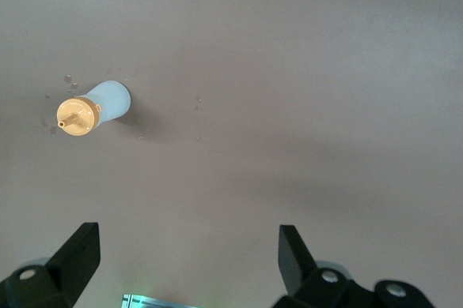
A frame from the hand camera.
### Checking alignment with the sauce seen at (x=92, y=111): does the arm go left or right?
Left.

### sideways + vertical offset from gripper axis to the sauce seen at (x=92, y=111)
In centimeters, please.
Left by 15.0 cm / up by 4.1 cm.

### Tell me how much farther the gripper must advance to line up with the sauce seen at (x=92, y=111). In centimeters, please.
26.4 cm.

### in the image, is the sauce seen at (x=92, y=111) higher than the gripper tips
Yes.

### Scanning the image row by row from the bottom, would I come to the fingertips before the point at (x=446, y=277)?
No.

